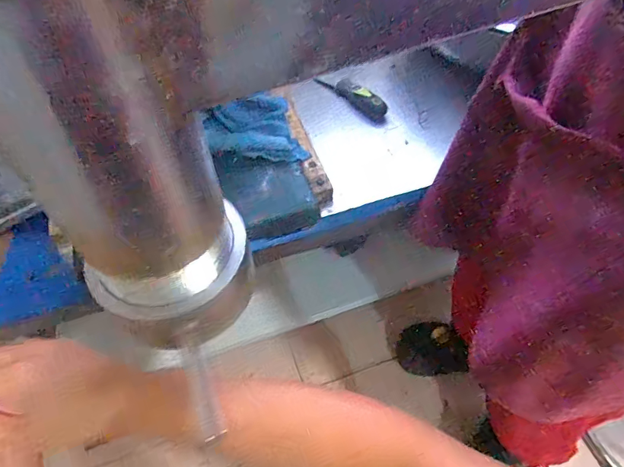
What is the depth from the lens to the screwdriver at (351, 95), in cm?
71.6
